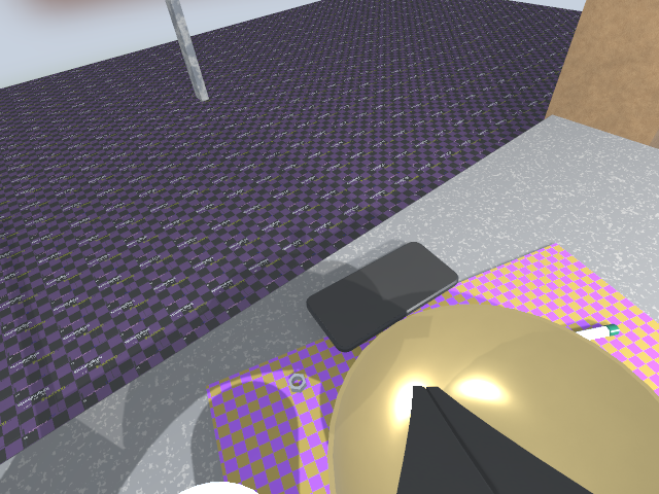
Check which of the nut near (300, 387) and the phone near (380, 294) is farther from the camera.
The phone, it's more distant.
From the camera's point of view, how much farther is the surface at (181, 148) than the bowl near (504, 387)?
The surface at (181, 148) sits 207.4cm further back.
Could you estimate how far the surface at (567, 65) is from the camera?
Maybe 131.2cm.
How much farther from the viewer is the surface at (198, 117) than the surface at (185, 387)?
The surface at (198, 117) sits 233.2cm further back.
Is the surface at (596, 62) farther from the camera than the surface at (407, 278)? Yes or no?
Yes.
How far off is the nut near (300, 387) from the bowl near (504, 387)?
~15.4cm
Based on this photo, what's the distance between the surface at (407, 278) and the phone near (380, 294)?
That's roughly 3.4cm.
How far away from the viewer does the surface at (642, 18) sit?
Estimated at 110.3cm.
